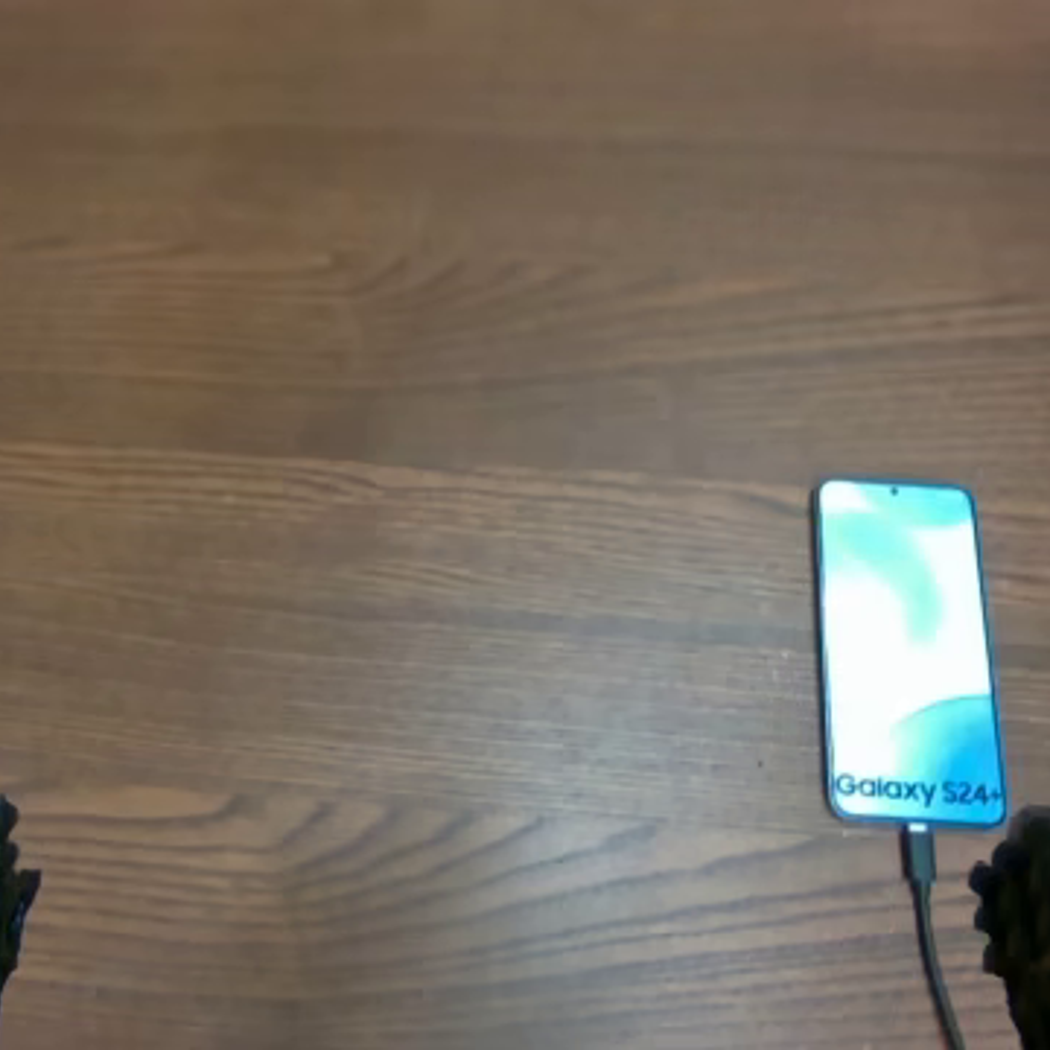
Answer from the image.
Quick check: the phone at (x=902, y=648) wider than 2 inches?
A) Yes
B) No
A)
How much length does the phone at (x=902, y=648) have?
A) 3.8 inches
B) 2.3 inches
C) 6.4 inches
C)
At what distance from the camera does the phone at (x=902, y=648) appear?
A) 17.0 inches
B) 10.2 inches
A)
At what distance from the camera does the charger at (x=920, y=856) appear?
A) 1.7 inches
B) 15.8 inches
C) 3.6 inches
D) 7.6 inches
B)
